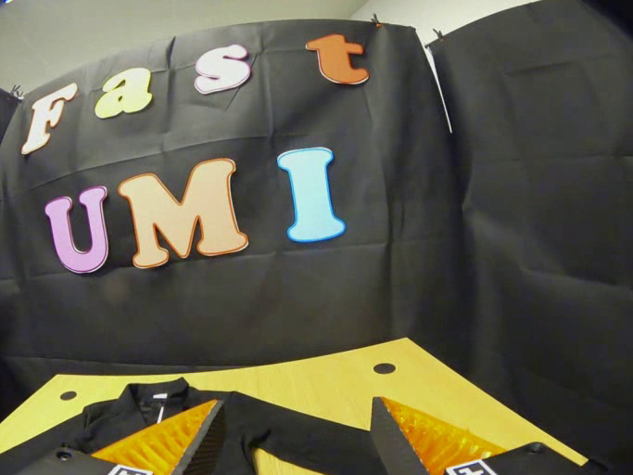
Input: Quick sanity check: pixel [306, 293] more than 400 mm out from the camera?
Output: yes
Input: How far apart are pixel [128, 223] and pixel [447, 221] in real space, point to point? A rough figure will do.
Output: about 947 mm
Input: What depth would a depth sensor at the camera report for pixel [269, 152]? A rough figure will do.
Output: about 805 mm
Input: Along the viewing direction, how far away is pixel [51, 281]? A rough figure will do.
Output: about 685 mm
Input: How much greater is the camera distance to pixel [447, 221] than to pixel [103, 429]? A rough figure will do.
Output: about 558 mm
